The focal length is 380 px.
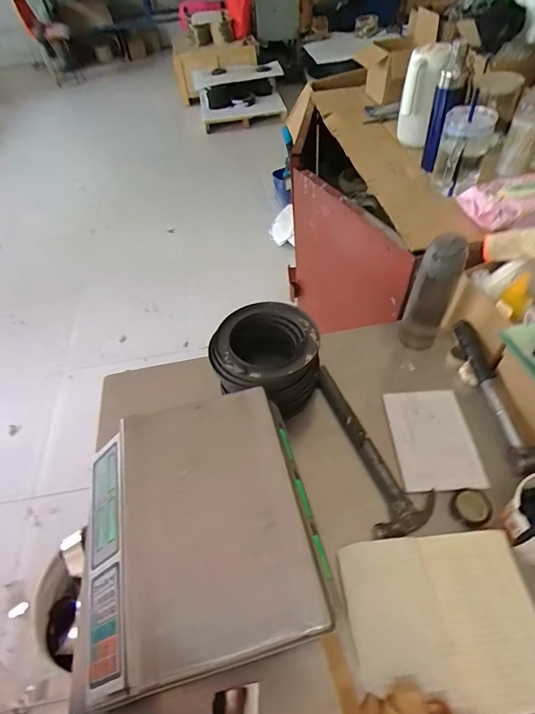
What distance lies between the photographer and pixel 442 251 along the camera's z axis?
62.3 cm

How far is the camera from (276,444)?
0.559 metres

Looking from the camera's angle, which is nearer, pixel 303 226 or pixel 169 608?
pixel 169 608

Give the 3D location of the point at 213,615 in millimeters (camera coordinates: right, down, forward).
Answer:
(-62, 296, 436)

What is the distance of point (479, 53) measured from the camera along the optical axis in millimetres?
1107

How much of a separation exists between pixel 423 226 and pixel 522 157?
0.761 ft

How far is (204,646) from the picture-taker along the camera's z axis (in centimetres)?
42.3

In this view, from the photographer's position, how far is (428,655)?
0.482 metres

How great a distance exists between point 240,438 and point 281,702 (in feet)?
1.064

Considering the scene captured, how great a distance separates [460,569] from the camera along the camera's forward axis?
54.4cm

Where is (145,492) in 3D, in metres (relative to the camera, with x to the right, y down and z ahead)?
(-0.165, 0.183, 0.515)

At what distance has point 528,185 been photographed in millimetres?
760

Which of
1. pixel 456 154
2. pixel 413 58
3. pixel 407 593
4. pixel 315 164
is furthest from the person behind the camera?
pixel 315 164

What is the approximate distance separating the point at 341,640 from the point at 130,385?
1.952 feet

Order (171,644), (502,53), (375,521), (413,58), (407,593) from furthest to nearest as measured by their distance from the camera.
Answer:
(502,53)
(413,58)
(375,521)
(407,593)
(171,644)

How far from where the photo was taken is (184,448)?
1.843 feet

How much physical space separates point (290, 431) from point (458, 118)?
75.6 cm

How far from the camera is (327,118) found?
48.34 inches

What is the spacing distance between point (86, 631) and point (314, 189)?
1154mm

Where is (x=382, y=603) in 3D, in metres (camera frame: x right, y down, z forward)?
(0.156, 0.335, 0.519)

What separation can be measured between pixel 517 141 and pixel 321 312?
2.379 ft

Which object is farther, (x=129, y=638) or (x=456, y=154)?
(x=456, y=154)
